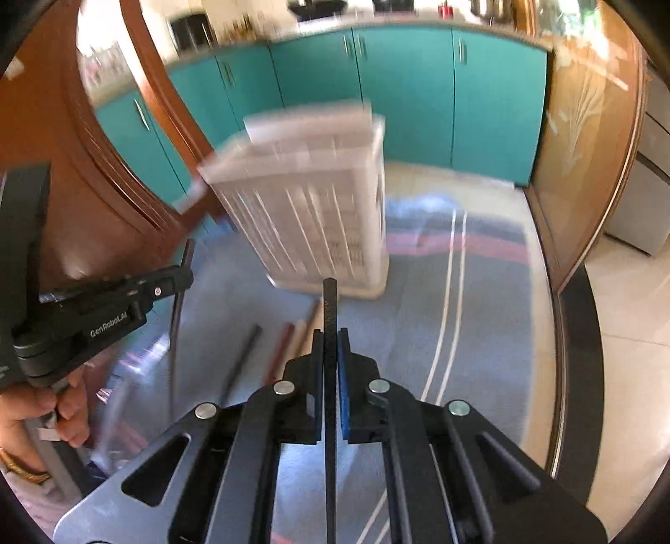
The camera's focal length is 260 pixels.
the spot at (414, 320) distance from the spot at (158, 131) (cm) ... 85.0
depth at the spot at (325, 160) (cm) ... 15.7
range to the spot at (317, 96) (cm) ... 101.0
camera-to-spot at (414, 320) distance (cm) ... 23.1
